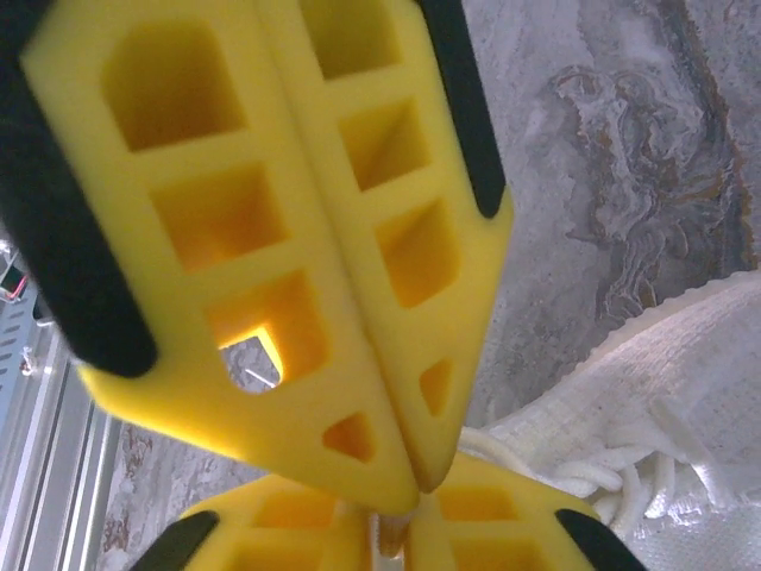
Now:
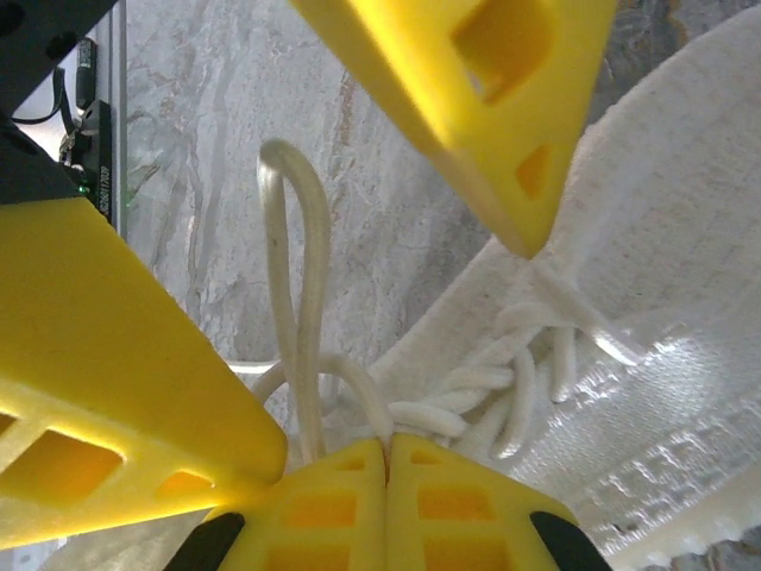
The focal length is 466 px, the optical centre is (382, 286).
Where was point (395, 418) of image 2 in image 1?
hidden
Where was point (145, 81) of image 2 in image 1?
hidden
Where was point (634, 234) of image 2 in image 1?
[724, 394]
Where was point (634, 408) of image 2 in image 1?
[709, 542]
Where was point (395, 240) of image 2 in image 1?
hidden
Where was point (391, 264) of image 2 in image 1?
hidden
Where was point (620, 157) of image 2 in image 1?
[734, 332]
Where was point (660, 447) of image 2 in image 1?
out of view
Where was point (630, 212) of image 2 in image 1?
[728, 376]
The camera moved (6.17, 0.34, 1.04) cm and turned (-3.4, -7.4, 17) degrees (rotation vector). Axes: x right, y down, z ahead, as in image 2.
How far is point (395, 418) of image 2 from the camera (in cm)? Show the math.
Same point in image 1: hidden, so can't triangulate
Estimated depth ≈ 10.5 cm
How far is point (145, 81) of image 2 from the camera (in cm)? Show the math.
Same point in image 1: hidden, so can't triangulate
Estimated depth ≈ 36.5 cm
